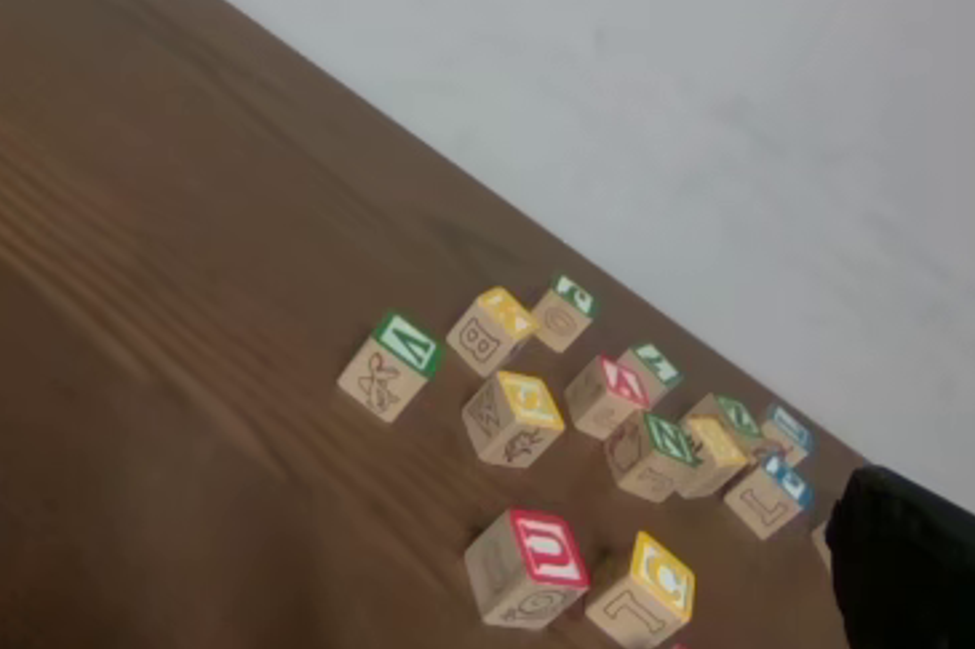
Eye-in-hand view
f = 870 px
The block at pixel (527, 570): how do the jaws need to move on all three axes to get there (cm)? Reply in plain English.

The move is 4.6 cm right, 18.0 cm down and 15.2 cm forward.

So is the pale wooden cube at pixel (645, 607) left of the fingers, or right of them? Reply in plain English.

Right, no doubt.

To center the gripper's aim on the pale wooden cube at pixel (645, 607), which vertical direction in the camera picture? Reply in plain English.

It's down.

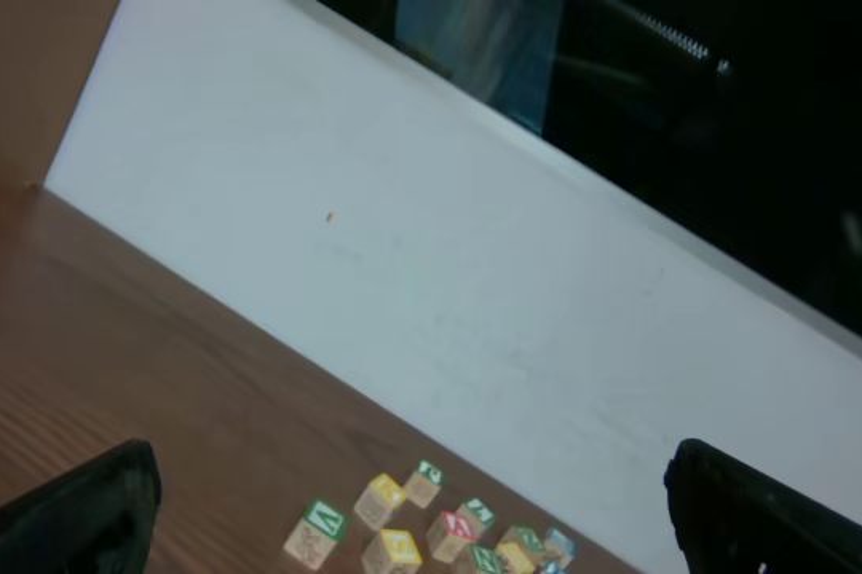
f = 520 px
The block at pixel (321, 526): how do the jaws need to move on all three axes to get there (cm)? Reply in plain English.

The move is 6.3 cm left, 24.6 cm down and 18.7 cm forward.

So is the pale wooden cube at pixel (449, 533) left of the fingers, or right of them? Reply in plain English.

Right, no doubt.

To center the gripper's aim on the pale wooden cube at pixel (449, 533), which vertical direction in the camera picture? Reply in plain English.

It's down.

